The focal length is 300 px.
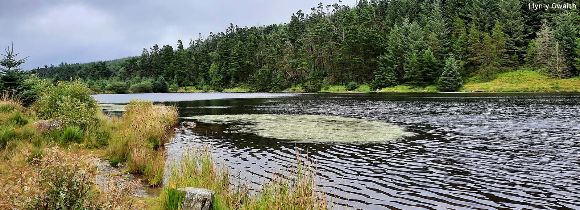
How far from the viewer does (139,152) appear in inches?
373

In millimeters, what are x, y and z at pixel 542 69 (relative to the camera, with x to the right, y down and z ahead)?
(57313, -8012, 67000)

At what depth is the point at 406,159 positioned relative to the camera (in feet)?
36.6

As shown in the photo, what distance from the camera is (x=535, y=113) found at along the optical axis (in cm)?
2442

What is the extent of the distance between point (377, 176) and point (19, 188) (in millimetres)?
8257

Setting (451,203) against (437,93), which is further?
(437,93)

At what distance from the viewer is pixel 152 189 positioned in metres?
7.61

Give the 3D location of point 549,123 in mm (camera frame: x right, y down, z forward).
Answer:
(16902, 1191, 19234)

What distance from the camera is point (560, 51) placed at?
65875mm

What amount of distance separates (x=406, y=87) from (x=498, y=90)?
65.1ft

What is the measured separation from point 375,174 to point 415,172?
4.41 ft

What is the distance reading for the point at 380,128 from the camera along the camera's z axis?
62.3 ft

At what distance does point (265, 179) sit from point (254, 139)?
273 inches

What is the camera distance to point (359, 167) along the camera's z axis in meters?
10.1

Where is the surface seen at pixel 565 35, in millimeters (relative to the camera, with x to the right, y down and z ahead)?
(63747, -16157, 68438)

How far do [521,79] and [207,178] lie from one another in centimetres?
8071

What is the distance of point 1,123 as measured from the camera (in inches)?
451

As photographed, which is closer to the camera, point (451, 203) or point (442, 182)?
point (451, 203)

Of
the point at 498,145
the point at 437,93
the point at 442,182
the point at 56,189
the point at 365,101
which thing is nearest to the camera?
the point at 56,189

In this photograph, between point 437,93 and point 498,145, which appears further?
point 437,93

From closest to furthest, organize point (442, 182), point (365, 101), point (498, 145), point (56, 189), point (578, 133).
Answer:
point (56, 189), point (442, 182), point (498, 145), point (578, 133), point (365, 101)

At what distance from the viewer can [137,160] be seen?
9000 millimetres

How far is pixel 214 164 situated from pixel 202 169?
92.0 inches
